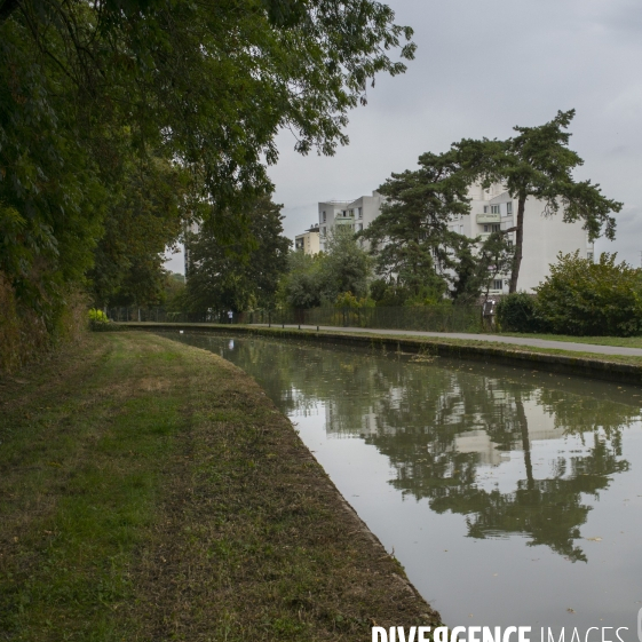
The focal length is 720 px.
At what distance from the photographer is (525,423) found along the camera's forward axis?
10.3 meters

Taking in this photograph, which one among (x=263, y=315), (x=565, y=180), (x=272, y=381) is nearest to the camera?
(x=272, y=381)

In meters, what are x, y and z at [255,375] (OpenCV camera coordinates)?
(-1.81, 1.53, 20.00)

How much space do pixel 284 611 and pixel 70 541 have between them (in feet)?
6.05

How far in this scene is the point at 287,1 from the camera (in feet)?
18.8

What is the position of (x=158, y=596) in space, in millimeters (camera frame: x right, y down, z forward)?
(-891, 1512, 3952)

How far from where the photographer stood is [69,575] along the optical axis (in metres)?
4.27

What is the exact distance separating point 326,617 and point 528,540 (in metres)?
2.27

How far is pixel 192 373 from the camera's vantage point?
1654 centimetres

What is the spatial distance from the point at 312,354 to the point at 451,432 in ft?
62.8

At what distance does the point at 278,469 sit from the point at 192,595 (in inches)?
110

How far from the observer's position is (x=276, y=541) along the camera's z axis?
479 cm

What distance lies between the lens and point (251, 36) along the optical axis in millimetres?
8906

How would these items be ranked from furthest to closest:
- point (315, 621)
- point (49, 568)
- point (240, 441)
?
point (240, 441) → point (49, 568) → point (315, 621)

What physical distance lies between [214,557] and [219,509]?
1.05 metres

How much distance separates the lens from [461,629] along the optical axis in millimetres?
4037

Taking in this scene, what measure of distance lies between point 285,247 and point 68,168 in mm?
61536

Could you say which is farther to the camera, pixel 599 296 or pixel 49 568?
pixel 599 296

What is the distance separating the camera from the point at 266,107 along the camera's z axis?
934 centimetres

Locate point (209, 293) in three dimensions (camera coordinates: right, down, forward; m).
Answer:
(-10.53, -2.61, 68.25)

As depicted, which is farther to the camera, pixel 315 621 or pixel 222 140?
pixel 222 140

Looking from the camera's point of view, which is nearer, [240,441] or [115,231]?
[240,441]

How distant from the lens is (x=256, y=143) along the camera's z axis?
9450mm
